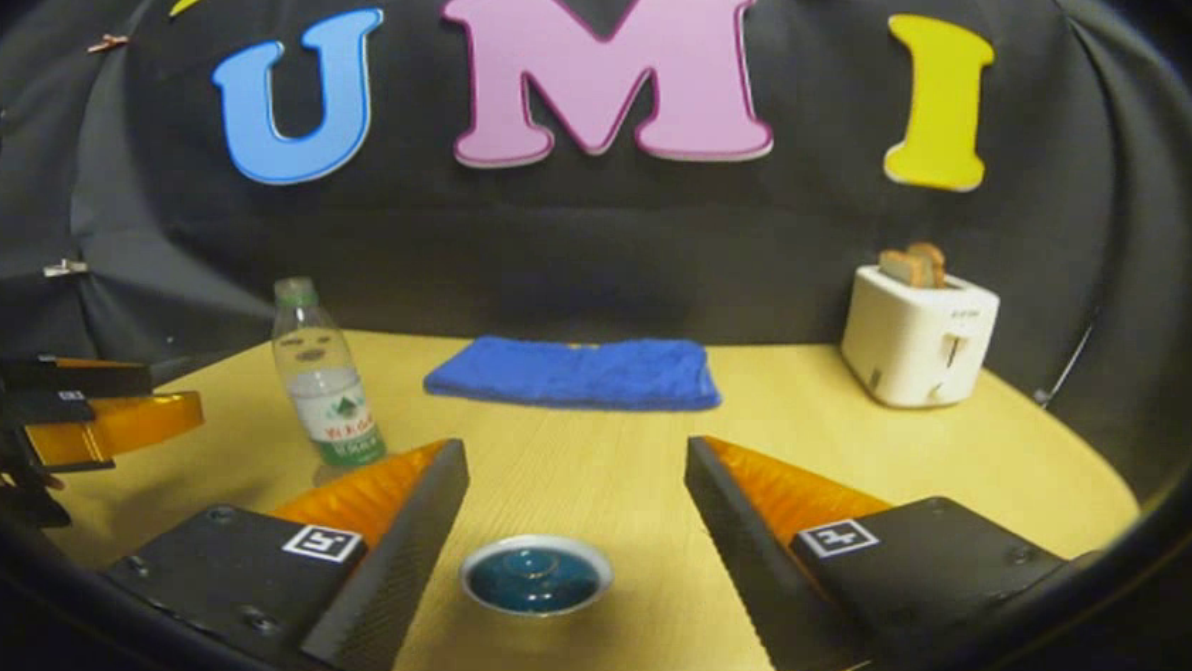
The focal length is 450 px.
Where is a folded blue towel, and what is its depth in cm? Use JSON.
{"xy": [570, 372], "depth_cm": 56.6}
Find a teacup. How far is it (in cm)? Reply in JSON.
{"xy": [535, 578], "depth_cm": 21.8}
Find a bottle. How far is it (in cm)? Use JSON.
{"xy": [322, 379], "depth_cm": 29.8}
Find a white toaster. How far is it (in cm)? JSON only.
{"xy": [917, 336], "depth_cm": 37.6}
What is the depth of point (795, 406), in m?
0.47
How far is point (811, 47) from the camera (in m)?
0.45
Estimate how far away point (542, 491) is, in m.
0.35
